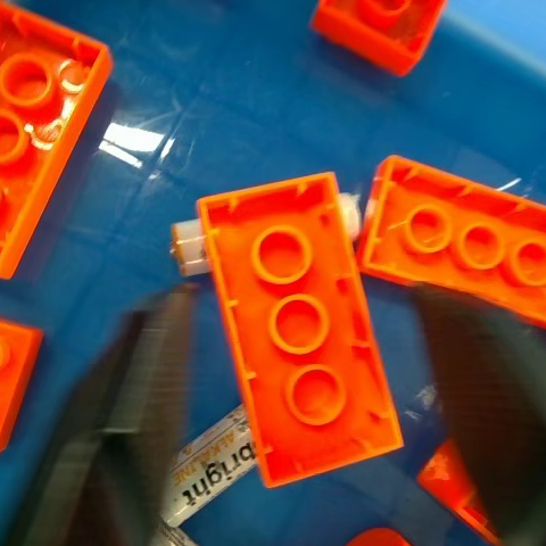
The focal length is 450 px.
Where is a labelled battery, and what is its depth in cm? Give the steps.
Pixel: (208, 477)
Endpoints: (188, 445), (223, 489)
Size in pixels = √((223 − 188)² + (489 − 445)²) = 56 px
True size ≈ 1.3 cm
Depth = focal length × true size / size in pixels = 450 × 1.3 / 56 = 10.4 cm
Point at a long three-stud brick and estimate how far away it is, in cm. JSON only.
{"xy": [302, 323], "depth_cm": 10.0}
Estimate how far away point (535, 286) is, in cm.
11.6
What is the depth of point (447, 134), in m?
0.131
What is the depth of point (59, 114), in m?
0.111
